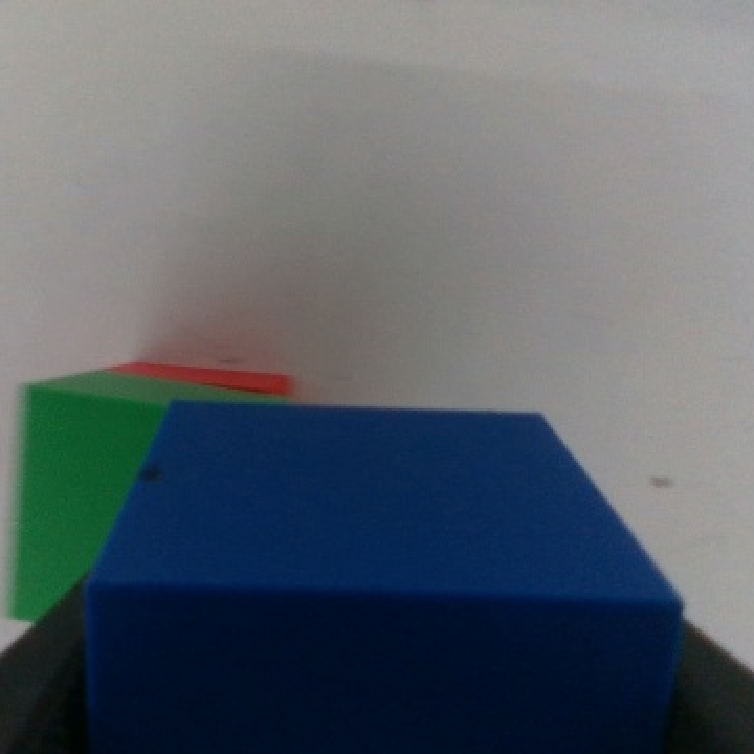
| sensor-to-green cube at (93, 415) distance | 17.4cm |
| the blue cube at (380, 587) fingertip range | 3.3cm |
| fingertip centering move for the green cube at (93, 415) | left by 4.5cm, up by 0.3cm |
